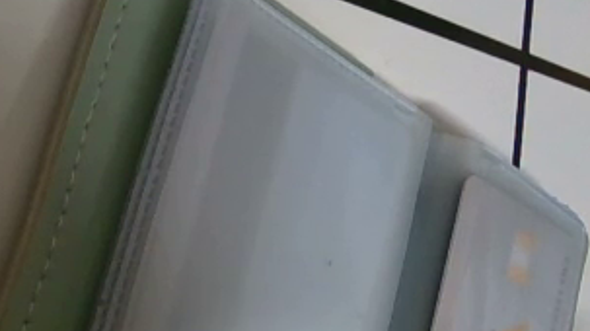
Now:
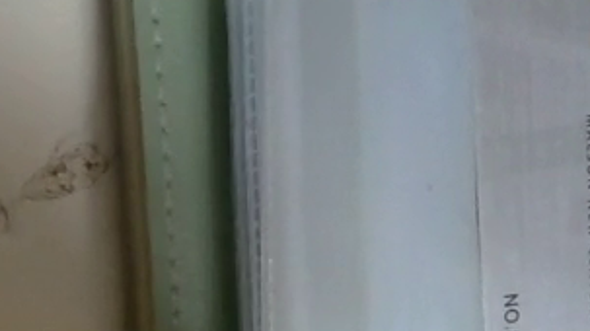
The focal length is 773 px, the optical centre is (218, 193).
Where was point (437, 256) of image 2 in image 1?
out of view
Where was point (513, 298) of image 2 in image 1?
out of view
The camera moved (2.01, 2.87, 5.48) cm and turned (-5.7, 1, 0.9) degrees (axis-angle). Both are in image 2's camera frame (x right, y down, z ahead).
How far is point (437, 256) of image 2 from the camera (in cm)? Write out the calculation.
Match in image 1: out of view, so can't triangulate
Depth by eye ≈ 11.7 cm
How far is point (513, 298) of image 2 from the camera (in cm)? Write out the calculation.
Match in image 1: out of view, so can't triangulate
Depth by eye ≈ 13.6 cm
